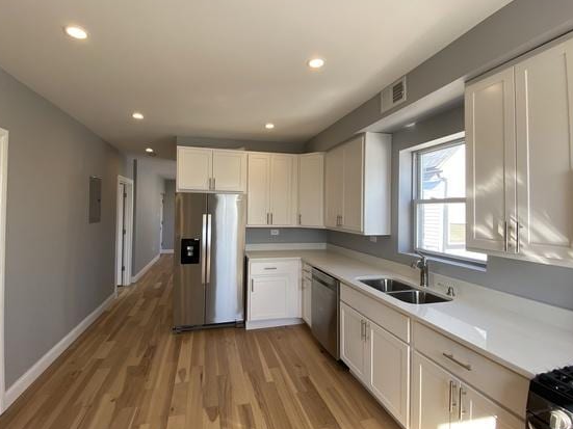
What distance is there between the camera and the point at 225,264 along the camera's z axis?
348 cm

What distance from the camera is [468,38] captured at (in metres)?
1.66

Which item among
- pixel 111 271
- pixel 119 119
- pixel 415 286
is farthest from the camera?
pixel 111 271

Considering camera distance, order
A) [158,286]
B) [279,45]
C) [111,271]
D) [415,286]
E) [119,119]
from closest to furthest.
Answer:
[279,45], [415,286], [119,119], [111,271], [158,286]

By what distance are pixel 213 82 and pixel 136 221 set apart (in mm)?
4319

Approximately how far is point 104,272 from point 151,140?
2123 mm

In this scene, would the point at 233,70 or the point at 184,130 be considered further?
the point at 184,130

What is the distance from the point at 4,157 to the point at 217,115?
1.87 meters

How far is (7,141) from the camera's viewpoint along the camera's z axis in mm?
1909

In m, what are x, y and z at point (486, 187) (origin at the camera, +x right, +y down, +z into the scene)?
(1.12, -0.16, 1.63)

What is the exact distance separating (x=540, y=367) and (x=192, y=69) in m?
2.56

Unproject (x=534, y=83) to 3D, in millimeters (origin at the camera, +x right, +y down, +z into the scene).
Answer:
(1185, -635, 1394)

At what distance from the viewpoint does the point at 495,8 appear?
1.48 m

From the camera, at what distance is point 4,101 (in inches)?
74.9

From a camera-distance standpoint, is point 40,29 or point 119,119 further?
point 119,119

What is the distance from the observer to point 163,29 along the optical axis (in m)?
1.53

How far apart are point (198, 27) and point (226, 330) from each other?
10.7ft

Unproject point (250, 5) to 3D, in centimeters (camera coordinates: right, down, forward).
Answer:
(-19, -108, 137)

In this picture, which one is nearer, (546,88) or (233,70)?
(546,88)

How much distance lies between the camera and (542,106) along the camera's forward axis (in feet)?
4.48

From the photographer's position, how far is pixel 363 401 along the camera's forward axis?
2.29m

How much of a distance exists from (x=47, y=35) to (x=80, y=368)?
2.78 metres

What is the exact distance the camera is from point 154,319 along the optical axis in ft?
12.2
